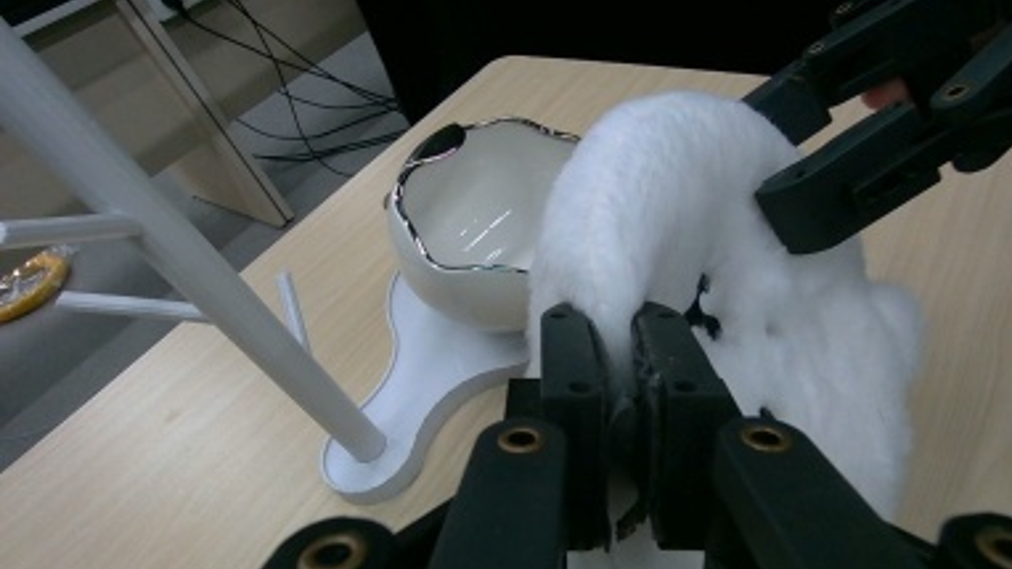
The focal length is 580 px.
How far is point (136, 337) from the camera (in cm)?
148.9
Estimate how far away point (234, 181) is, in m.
1.628
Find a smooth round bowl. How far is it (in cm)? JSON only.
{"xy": [504, 157], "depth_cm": 33.0}
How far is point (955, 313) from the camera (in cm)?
32.1
